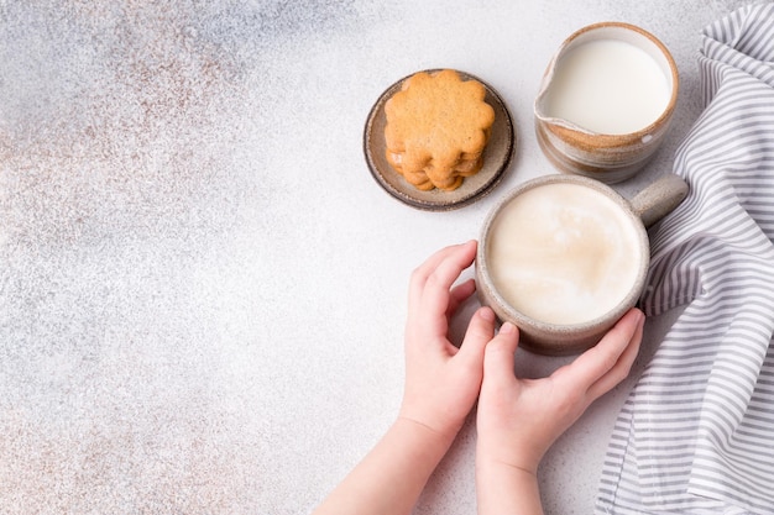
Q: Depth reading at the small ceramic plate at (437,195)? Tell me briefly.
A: Close to 71.8 centimetres.
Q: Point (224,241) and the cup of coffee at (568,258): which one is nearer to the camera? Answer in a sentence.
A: The cup of coffee at (568,258) is nearer the lens.
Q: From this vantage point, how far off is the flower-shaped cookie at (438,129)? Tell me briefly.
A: Maybe 69.6 centimetres.
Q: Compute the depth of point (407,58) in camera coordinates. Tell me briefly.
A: 75.5 centimetres or so.
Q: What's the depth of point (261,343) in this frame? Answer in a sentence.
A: It's about 72.8 centimetres away.
